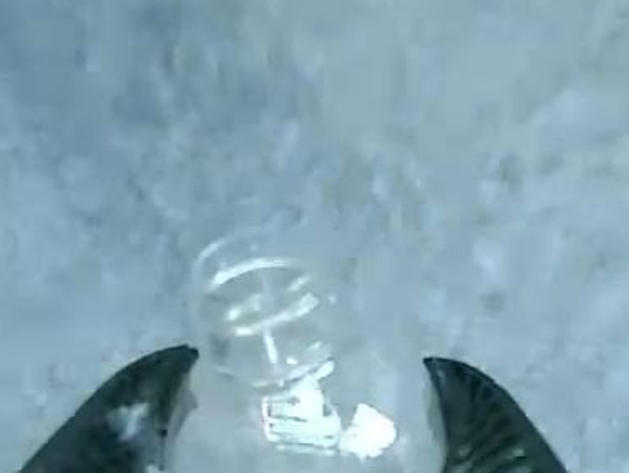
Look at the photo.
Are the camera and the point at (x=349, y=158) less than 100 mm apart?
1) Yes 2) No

2)

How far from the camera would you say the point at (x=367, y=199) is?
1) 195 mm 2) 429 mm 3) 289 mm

1)

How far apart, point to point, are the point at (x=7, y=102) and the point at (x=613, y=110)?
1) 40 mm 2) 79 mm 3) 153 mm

3)

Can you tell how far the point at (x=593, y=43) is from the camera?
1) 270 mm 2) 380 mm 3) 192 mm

3)

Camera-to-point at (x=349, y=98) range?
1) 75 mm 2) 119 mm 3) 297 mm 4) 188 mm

4)

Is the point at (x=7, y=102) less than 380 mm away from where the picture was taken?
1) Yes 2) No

1)

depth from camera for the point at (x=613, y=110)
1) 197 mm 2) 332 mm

1)

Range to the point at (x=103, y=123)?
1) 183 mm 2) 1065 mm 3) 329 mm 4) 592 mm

1)

